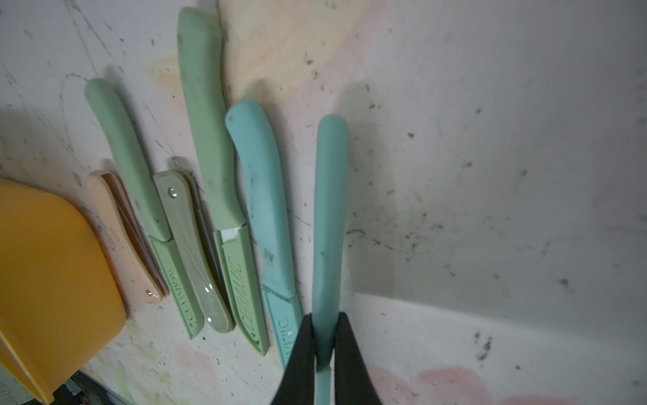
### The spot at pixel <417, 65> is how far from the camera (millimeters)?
Approximately 68 millimeters.

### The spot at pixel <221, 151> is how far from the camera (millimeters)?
Approximately 99 millimeters.

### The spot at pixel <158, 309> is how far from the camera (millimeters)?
Approximately 199 millimeters.

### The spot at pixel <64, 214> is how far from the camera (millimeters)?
Approximately 174 millimeters.

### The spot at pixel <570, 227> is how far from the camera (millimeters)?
Approximately 67 millimeters.

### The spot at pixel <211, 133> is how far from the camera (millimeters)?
Approximately 96 millimeters.

